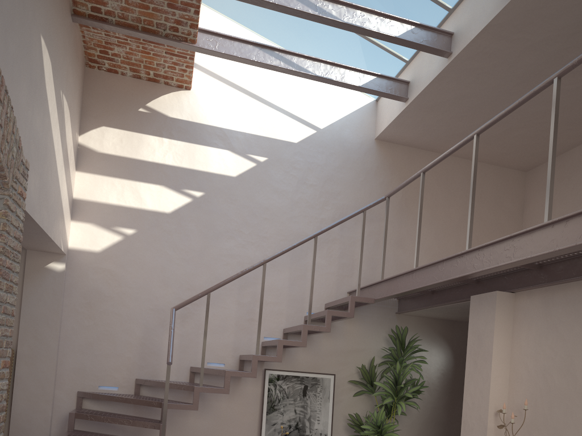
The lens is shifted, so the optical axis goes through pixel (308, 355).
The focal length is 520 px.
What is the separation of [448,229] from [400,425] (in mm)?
2731

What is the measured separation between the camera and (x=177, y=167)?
600cm

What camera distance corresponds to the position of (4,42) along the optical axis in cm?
313

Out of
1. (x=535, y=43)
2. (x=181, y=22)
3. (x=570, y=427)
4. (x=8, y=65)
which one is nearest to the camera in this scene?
(x=8, y=65)

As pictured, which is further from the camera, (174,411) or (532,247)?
(174,411)

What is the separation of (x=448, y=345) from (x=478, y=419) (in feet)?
8.26

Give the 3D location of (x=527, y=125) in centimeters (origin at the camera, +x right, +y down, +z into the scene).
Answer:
(257, -269, 603)

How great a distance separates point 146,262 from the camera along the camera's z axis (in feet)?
19.4

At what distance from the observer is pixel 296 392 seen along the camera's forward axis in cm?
626

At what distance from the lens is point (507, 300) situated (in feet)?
14.8

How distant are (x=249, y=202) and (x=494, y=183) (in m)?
3.49

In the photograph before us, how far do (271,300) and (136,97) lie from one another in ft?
9.07

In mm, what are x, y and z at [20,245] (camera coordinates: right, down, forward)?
(-2121, -810, 3790)

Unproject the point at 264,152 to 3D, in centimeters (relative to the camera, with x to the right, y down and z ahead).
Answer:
(-54, -247, 629)

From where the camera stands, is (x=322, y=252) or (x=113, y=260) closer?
(x=113, y=260)

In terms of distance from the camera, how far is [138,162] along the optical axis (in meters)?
5.88

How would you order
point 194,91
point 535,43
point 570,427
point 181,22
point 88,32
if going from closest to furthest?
1. point 570,427
2. point 535,43
3. point 181,22
4. point 88,32
5. point 194,91

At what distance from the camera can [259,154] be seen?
6272 millimetres

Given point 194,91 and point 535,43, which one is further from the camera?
point 194,91

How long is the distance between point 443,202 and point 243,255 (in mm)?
2850

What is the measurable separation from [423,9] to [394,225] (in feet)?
7.87

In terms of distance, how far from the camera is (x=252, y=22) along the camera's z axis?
20.0ft

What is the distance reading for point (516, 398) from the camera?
4.41 metres
